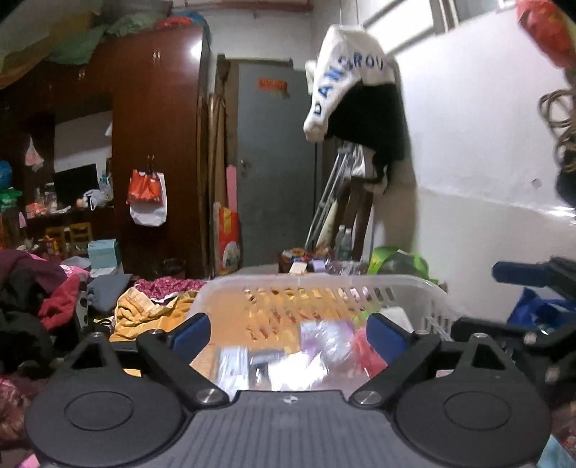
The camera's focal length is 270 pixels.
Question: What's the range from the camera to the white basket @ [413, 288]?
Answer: 0.32 m

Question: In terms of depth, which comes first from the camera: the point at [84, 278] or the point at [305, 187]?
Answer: the point at [84, 278]

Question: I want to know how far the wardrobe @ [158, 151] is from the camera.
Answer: 1.87 m

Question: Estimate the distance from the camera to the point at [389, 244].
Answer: 1.31 m

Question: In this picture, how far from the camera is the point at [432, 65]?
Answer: 0.77 m

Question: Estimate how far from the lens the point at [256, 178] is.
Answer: 2.40 m

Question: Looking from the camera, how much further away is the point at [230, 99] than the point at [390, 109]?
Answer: 1.17 m

